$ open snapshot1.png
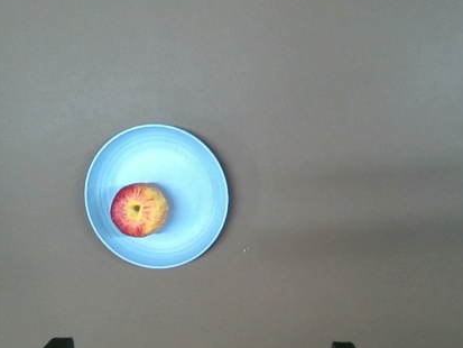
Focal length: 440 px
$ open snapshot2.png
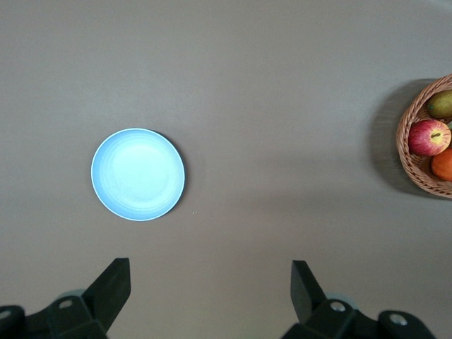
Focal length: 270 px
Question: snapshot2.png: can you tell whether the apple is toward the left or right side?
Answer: right

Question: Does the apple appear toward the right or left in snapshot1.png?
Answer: left

